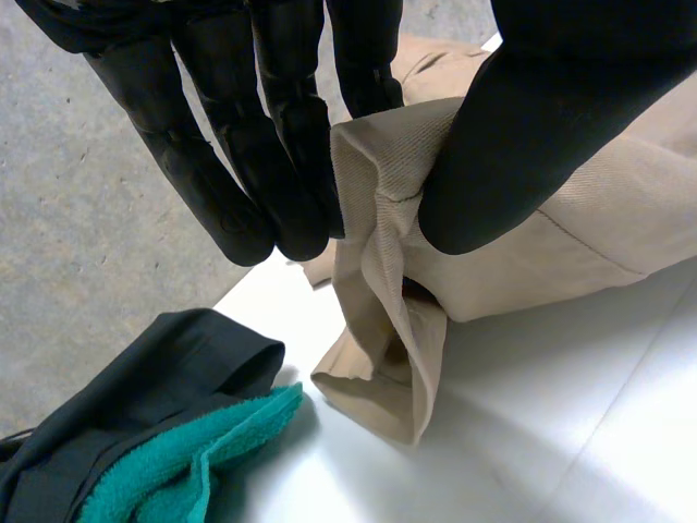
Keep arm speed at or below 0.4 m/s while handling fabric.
<question>Find the depth of the point at x=501, y=490. Reply in plain English.</question>
<answer>19.6 centimetres, roughly.</answer>
<question>What's the camera's distance to the teal cloth at x=186, y=470? Reply in plain English.</question>
<answer>Depth: 25.2 centimetres.</answer>
<question>At what distance from the camera does the point at x=316, y=327 appear? Reply in plain English.</question>
<answer>It's about 40.5 centimetres away.</answer>
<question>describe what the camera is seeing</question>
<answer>A black robotic hand is holding a piece of beige fabric over a white surface, with dark and teal cloths nearby and a speckled grey floor behind.</answer>
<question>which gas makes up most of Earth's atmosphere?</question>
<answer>Nitrogen makes up most of Earth's atmosphere.</answer>
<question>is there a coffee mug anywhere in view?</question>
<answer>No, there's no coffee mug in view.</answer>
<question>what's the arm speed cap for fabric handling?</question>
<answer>The cap is 0.4 m/s.</answer>
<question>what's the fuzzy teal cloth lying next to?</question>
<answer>It's next to a dark, smooth piece of cloth.</answer>
